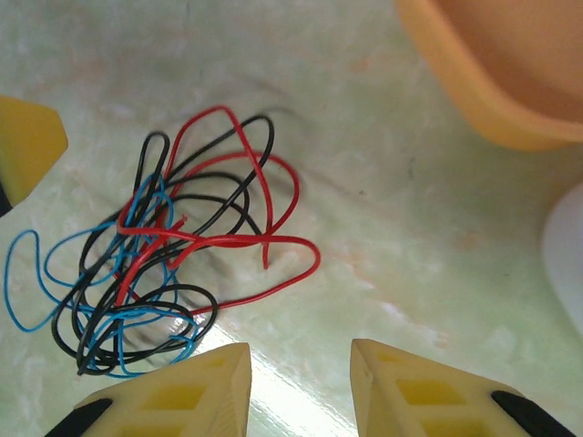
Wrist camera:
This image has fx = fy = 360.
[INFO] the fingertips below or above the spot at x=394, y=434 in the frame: above
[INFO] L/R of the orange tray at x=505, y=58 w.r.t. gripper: right
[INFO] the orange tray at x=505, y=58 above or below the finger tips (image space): above
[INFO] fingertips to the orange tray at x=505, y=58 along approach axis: 0.147m
